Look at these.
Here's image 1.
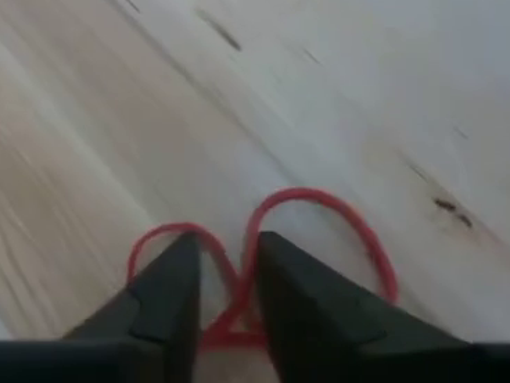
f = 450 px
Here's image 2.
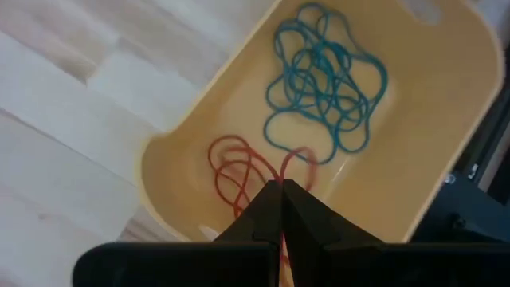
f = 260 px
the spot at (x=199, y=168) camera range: 0.20 m
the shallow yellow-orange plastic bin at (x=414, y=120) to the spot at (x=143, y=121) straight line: 0.20 m
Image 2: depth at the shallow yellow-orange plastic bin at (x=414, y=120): 0.19 m
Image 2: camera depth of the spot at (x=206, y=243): 0.04 m
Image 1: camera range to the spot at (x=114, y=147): 0.10 m
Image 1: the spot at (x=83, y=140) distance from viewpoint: 0.10 m
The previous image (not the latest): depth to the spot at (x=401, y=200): 0.11 m
